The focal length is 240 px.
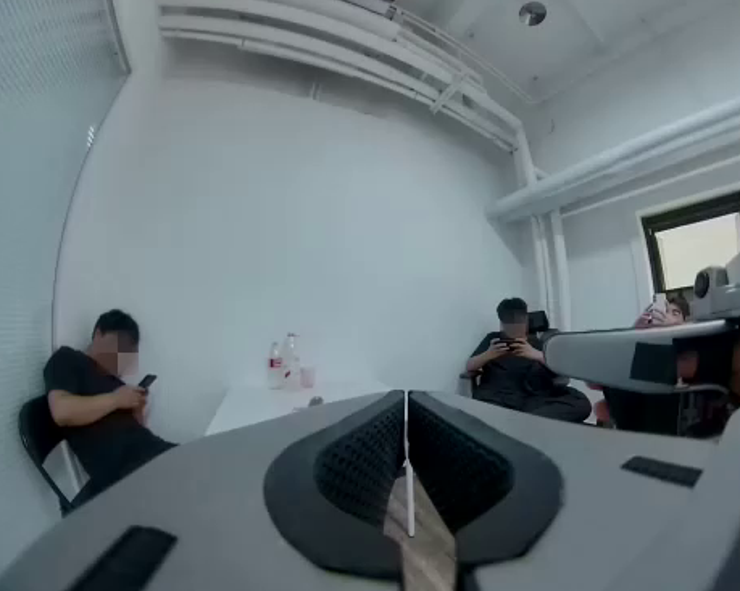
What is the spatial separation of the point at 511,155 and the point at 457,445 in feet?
9.280

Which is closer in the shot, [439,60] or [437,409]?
[437,409]

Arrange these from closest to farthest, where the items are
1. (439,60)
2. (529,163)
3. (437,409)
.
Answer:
(437,409)
(439,60)
(529,163)

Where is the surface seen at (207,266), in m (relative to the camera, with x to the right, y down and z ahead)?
(-0.869, -0.139, 1.196)

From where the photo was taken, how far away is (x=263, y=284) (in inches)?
51.49

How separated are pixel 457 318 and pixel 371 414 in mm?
1850

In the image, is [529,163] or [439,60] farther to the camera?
[529,163]

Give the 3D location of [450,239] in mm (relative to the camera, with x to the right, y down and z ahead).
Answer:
(647, -455, 1854)

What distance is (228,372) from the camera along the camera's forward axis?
1.201m

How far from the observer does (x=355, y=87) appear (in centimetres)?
162.0

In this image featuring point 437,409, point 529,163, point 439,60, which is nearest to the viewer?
point 437,409

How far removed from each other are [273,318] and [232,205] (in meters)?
0.675

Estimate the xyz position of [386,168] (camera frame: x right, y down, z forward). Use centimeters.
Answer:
(10.3, -95.0, 166.8)

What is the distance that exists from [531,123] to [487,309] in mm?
1987

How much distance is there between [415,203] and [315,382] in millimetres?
1411

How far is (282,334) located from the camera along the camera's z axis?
1.328 metres

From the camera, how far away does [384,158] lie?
5.477 ft

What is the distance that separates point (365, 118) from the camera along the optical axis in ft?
5.354

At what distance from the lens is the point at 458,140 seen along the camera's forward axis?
203.2cm

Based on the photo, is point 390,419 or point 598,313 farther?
point 598,313

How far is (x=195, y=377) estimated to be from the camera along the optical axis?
44.64 inches

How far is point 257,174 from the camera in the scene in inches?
51.94

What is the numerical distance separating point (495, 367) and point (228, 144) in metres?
2.237
